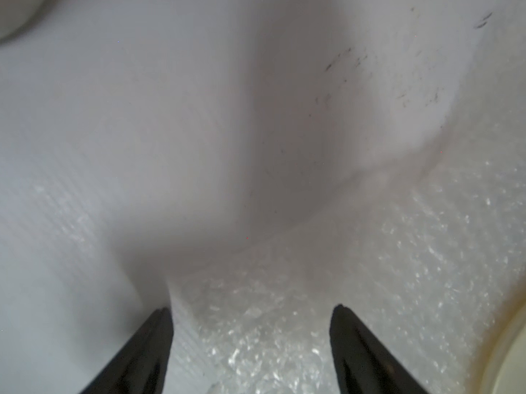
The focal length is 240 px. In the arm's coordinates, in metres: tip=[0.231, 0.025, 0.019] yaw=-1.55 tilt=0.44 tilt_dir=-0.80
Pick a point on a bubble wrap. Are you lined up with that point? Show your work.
Bubble wrap: at (280, 345)
Where the gripper would land: (239, 297)
Gap right in the picture ≈ 0.019 m
Gap up in the picture ≈ -0.028 m
Picture right, in the arm's axes = (cos(yaw), sin(yaw)) = (cos(-1.55), sin(-1.55)) = (0.021, -1.000)
Picture up, in the arm's axes = (-sin(yaw), cos(yaw)) = (1.000, 0.021)
Move = gap right × picture right + gap up × picture up = 0.019 × (0.021, -1.000) + (-0.028) × (1.000, 0.021) = (-0.028, -0.020) m
Target = tip + move = (0.231, 0.025) + (-0.028, -0.020) = (0.203, 0.005) m
Length of the move = √((-0.028)² + (-0.020)²) = 0.034 m
Lined up (within 0.02 m)? 0.034 ≥ 0.02, so no
